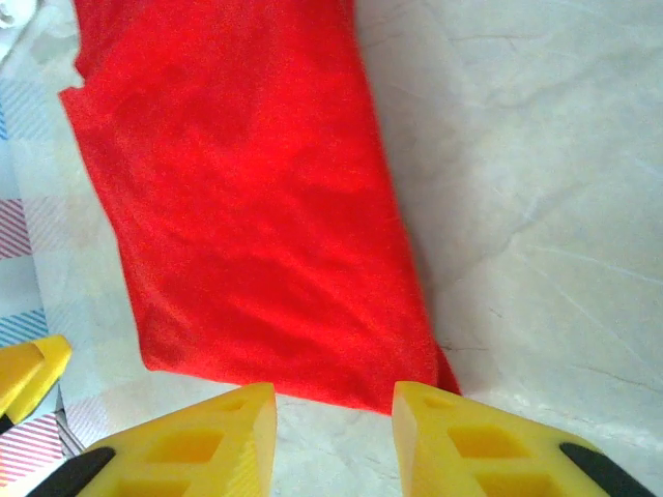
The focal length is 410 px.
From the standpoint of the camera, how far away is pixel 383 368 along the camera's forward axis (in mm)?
152

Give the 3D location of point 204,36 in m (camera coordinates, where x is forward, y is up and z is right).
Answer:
(0.190, 0.100, -0.057)

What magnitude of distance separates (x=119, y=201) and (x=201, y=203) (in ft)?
0.318

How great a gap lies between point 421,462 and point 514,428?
0.017 metres

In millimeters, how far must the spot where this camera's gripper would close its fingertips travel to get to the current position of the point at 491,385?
70

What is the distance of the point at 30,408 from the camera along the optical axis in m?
0.282

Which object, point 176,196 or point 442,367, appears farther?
point 176,196

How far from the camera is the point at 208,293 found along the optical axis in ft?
0.745

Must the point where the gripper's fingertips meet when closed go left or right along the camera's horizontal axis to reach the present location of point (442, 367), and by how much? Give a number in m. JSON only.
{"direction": "right", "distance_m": 0.040}

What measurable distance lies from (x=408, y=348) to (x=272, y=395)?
7.0 centimetres

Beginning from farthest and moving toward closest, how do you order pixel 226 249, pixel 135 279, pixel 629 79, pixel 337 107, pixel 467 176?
pixel 135 279, pixel 226 249, pixel 337 107, pixel 467 176, pixel 629 79

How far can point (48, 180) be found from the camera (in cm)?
45.0

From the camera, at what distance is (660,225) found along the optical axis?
0.099 meters

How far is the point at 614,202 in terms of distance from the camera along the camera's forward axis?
104 millimetres

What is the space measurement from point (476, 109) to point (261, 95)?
88 millimetres

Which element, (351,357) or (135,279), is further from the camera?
(135,279)

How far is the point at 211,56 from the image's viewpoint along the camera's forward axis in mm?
189

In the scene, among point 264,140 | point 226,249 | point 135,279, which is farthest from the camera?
point 135,279

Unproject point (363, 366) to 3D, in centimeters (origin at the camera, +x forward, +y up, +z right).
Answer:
(16.0, -4.6, 1.4)

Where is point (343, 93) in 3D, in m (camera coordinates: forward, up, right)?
(0.148, 0.057, 0.006)

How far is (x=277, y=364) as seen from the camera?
193 millimetres

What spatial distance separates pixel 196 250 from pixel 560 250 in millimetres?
181

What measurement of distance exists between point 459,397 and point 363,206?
8.5cm

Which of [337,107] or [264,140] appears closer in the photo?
[337,107]

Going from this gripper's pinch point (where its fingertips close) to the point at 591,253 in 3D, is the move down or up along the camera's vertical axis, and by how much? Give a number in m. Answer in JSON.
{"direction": "up", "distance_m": 0.034}

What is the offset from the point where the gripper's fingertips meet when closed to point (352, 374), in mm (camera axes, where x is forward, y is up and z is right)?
(72, -15, 9)

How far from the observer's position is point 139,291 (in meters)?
0.289
